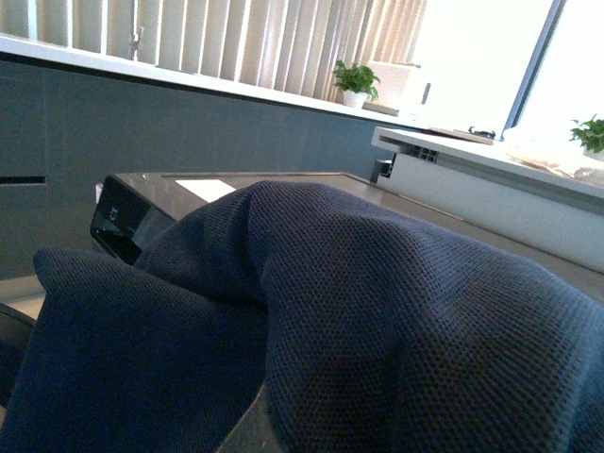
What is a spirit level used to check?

It checks whether a surface is perfectly horizontal or vertical.

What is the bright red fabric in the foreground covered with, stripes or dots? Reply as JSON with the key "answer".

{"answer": "Neither; the fabric in the foreground is dark navy blue, not bright red, and it has no stripes or dots."}

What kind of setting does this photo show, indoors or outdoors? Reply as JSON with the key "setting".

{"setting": "indoors"}

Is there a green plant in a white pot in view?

Yes, in the background.

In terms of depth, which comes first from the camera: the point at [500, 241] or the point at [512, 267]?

The point at [512, 267].

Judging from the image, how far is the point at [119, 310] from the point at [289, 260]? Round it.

Approx. 5cm.

